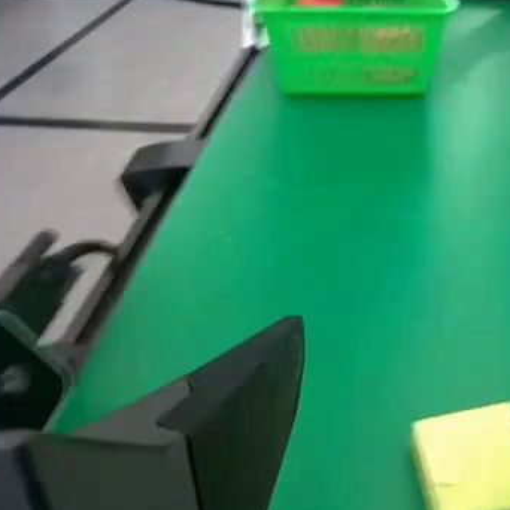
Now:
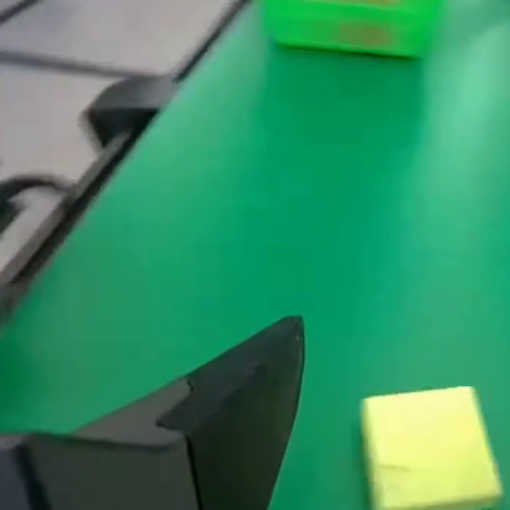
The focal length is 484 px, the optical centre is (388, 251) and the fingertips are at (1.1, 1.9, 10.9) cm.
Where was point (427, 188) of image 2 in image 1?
[441, 214]
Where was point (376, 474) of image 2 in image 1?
[431, 493]
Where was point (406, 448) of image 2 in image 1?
[455, 466]
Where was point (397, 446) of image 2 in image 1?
[447, 465]
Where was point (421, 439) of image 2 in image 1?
[469, 456]
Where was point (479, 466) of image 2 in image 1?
out of view
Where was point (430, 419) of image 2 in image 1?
[476, 437]
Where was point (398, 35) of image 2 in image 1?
[400, 74]
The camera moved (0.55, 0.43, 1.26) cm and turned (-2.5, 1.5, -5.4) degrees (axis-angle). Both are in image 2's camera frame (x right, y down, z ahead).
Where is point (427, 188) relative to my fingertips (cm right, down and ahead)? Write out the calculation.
Same point in image 1: (441, 214)
Lens distortion: small
Without the rotation = (441, 214) rotated by (2.5, -1.5, 5.4) degrees = (433, 197)
Disparity in y = 197 - 188 = 9 px, too small to triangulate
Estimated depth ≈ 21.2 cm
Right of the camera = (x - centre x) · depth / focal length = (427 - 388) · 21.2 / 484 = 1.7 cm
Down from the camera = (y - centre y) · depth / focal length = (188 - 251) · 21.2 / 484 = -2.8 cm
From the fingertips = (right, down, depth) - fingertips = (1.7, -2.8, 21.2) - (1.1, 1.9, 10.9) = (0.6, -4.7, 10.3) cm
Between the fingers? no
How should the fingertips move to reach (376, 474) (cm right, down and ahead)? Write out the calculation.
Same point in image 1: (431, 493)
Lens distortion: small
Without the rotation = (431, 493) rotated by (2.5, -1.5, 5.4) degrees = (396, 469)
Disparity in x = 396 - 376 = 20 px
Pixels from centre = 396 - 388 = 8 px
Depth = (focal length · move right - pixels from centre · move ahead) / disparity = (484 · 0.55 - 8 · 1.26) / 20 = (266.2 - 10.08) / 20 = 256.12 / 20 = 12.8 cm
Right of the camera = (x - centre x) · depth / focal length = (376 - 388) · 12.8 / 484 = -0.3 cm
Down from the camera = (y - centre y) · depth / focal length = (474 - 251) · 12.8 / 484 = 5.9 cm
From the fingertips = (right, down, depth) - fingertips = (-0.3, 5.9, 12.8) - (1.1, 1.9, 10.9) = (-1.4, 4.0, 1.9) cm
Between the fingers? no
